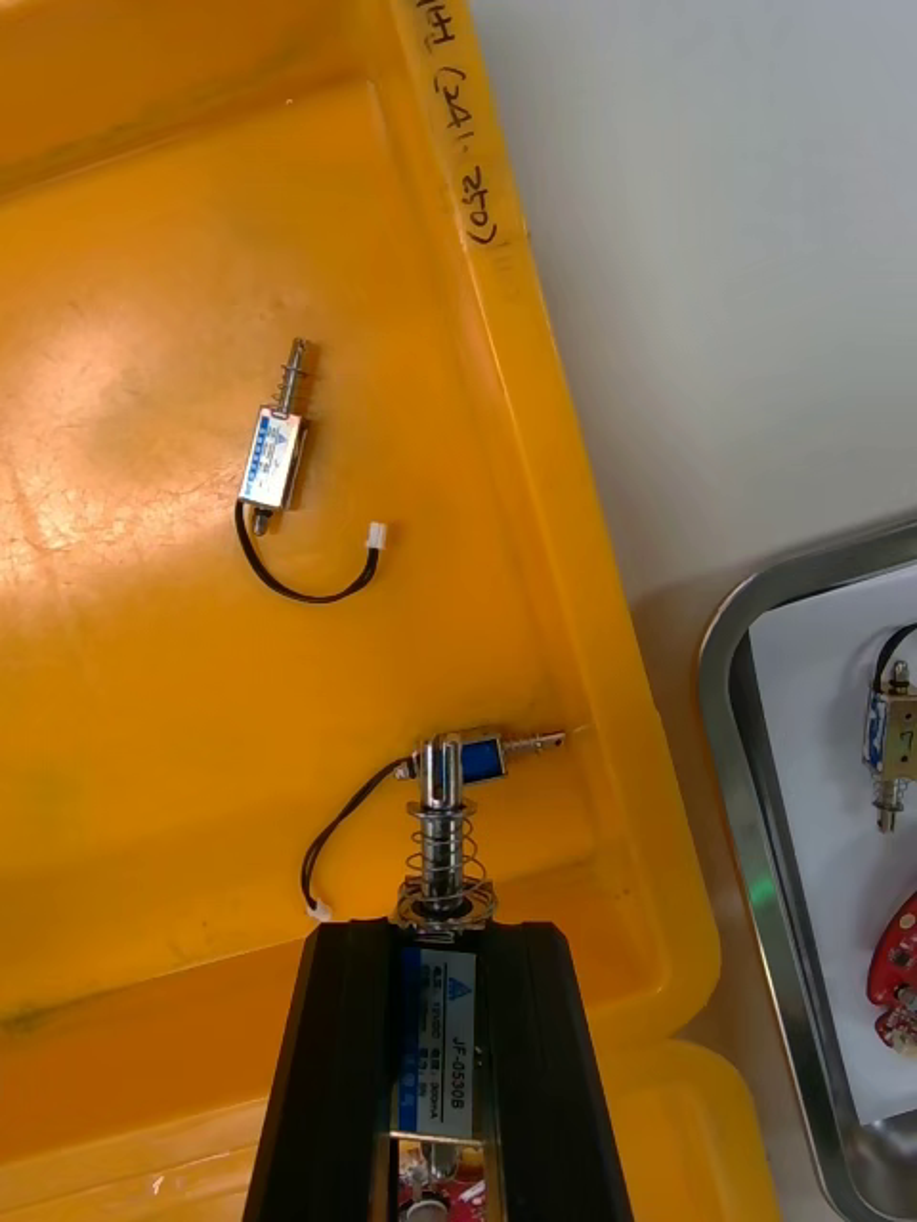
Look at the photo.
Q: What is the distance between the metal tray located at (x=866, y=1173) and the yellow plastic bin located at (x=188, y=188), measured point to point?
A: approximately 41.4 cm
